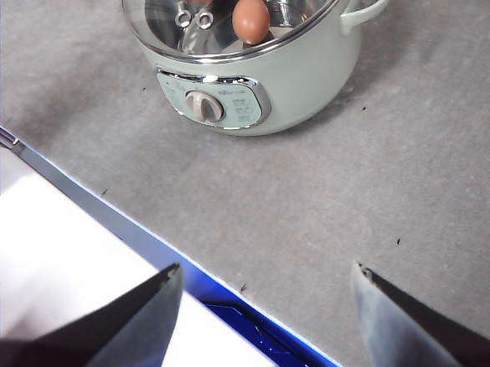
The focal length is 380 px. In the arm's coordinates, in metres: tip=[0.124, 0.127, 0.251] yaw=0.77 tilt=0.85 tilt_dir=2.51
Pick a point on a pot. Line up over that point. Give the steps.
Pot: at (236, 88)
Spot straight below the gripper: (317, 345)
Gap right in the image ≈ -0.058 m
Gap up in the image ≈ 0.210 m
Image right, in the arm's axes = (cos(yaw), sin(yaw)) = (cos(0.77), sin(0.77)) = (0.718, 0.696)
Image up, in the arm's axes = (-sin(yaw), cos(yaw)) = (-0.696, 0.718)
Move = gap right × image right + gap up × image up = -0.058 × (0.718, 0.696) + 0.210 × (-0.696, 0.718) = (-0.188, 0.110) m
Target = tip + move = (0.124, 0.127) + (-0.188, 0.110) = (-0.064, 0.237) m
Distance to move = √((-0.188)² + 0.110²) = 0.218 m
Lined up before the move (within 0.02 m)? 0.218 ≥ 0.02, so no
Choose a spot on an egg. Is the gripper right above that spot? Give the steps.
Egg: at (251, 12)
Spot straight below the gripper: (317, 345)
Gap right in the image ≈ -0.052 m
Gap up in the image ≈ 0.330 m
Image right, in the arm's axes = (cos(yaw), sin(yaw)) = (cos(0.77), sin(0.77)) = (0.718, 0.696)
Image up, in the arm's axes = (-sin(yaw), cos(yaw)) = (-0.696, 0.718)
Move = gap right × image right + gap up × image up = -0.052 × (0.718, 0.696) + 0.330 × (-0.696, 0.718) = (-0.267, 0.201) m
Target = tip + move = (0.124, 0.127) + (-0.267, 0.201) = (-0.143, 0.328) m
Distance to move = √((-0.267)² + 0.201²) = 0.334 m
Lined up (within 0.02 m)? 0.334 ≥ 0.02, so no
